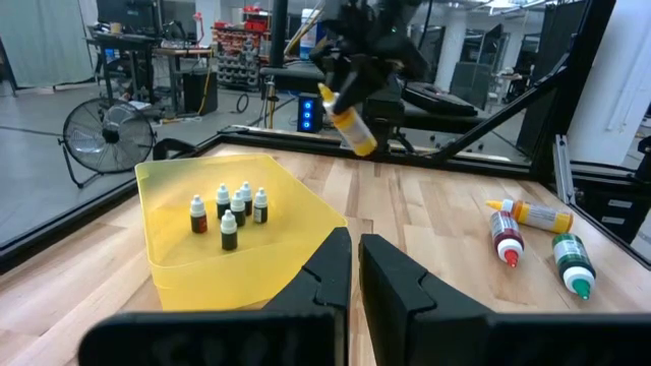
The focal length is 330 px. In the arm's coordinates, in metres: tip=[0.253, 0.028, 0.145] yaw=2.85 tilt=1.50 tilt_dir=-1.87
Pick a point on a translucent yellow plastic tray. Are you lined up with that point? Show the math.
Translucent yellow plastic tray: pixel (209, 278)
Where the gripper would land, going straight down: below the picture
Gap right in the picture ≈ -0.111 m
Gap up in the picture ≈ 0.153 m
Picture right, in the arm's axes = (cos(yaw), sin(yaw)) = (cos(2.85), sin(2.85)) = (-0.958, 0.287)
Picture up, in the arm's axes = (-sin(yaw), cos(yaw)) = (-0.287, -0.958)
Move = gap right * picture right + gap up * picture up = -0.111 * (-0.958, 0.287) + 0.153 * (-0.287, -0.958) = (0.062, -0.178) m
New position = tip + move = (0.253, 0.028) + (0.062, -0.178) = (0.315, -0.150) m
Distance to move = sqrt(0.062^2 + (-0.178)^2) = 0.188 m
Lined up (within 0.02 m)? 0.188 >= 0.02, so no
